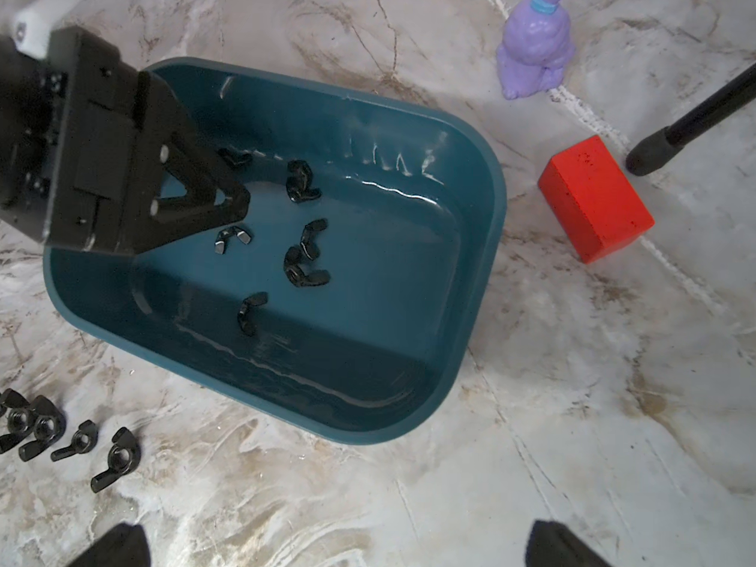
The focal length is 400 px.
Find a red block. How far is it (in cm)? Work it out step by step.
Pixel: (598, 206)
Opposite edges: (565, 150), (622, 247)
Size in the image = sqrt((622 - 565)^2 + (247 - 150)^2) = 113 px
Physical size: about 5.9 cm
Depth = focal length * physical size / size in the image = 400 * 5.9 / 113 = 20.9 cm
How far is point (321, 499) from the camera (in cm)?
24.2
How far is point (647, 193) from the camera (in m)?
0.243
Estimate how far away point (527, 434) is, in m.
0.229
